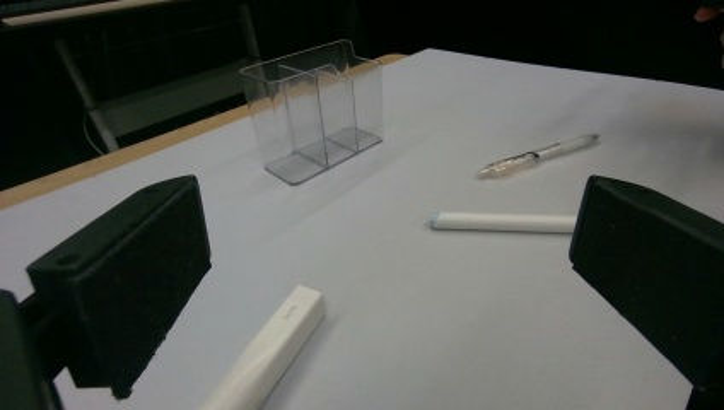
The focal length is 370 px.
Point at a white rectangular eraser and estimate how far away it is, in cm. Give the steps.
Pixel: (265, 354)
Edge pixels: (249, 343), (285, 371)
Span in pixels = sqrt((285 - 249)^2 + (371 - 343)^2) = 46 px
Physical span ≈ 2.5 cm
Distance from the camera = focal length * physical span / span in pixels = 370 * 2.5 / 46 = 20.1 cm
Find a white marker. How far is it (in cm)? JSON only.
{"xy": [502, 222], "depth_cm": 27.8}
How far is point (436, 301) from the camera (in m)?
0.235
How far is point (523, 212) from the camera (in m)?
0.300
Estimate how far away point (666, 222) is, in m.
0.063
